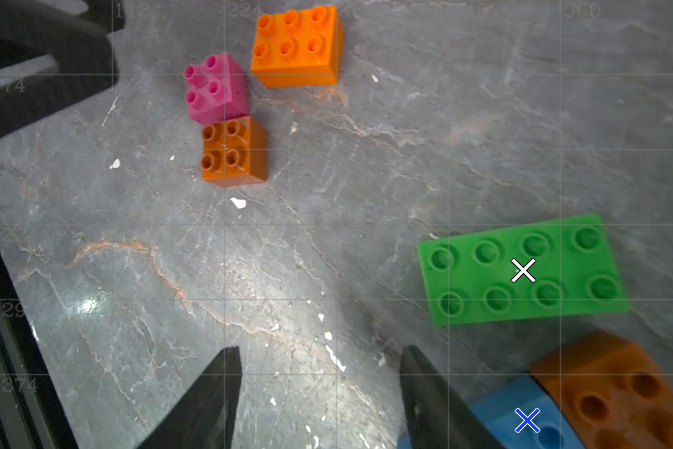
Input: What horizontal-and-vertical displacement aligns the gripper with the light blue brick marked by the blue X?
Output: In the wrist camera view, aligning the jaws with the light blue brick marked by the blue X takes a move of 2.9 inches right and 0.8 inches down.
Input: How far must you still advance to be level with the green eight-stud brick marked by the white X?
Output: The forward offset of the green eight-stud brick marked by the white X from the gripper's fingertips along the tool axis is 0.8 inches.
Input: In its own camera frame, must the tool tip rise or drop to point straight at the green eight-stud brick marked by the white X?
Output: Per the wrist feed, pointing the jaws at the green eight-stud brick marked by the white X needs a move up.
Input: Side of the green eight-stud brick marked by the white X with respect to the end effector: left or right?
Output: Relative to the gripper, the green eight-stud brick marked by the white X is on the right.
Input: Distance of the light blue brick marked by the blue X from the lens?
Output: The light blue brick marked by the blue X has a depth from the camera of 3.9 inches.
